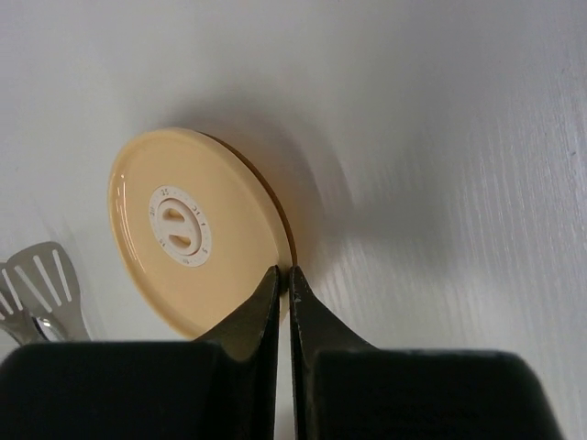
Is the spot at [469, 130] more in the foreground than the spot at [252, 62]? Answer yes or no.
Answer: Yes
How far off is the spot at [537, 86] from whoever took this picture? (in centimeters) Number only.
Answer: 11.3
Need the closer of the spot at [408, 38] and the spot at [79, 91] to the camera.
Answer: spot at [408, 38]
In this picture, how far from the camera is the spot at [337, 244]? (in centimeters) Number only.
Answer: 16.7
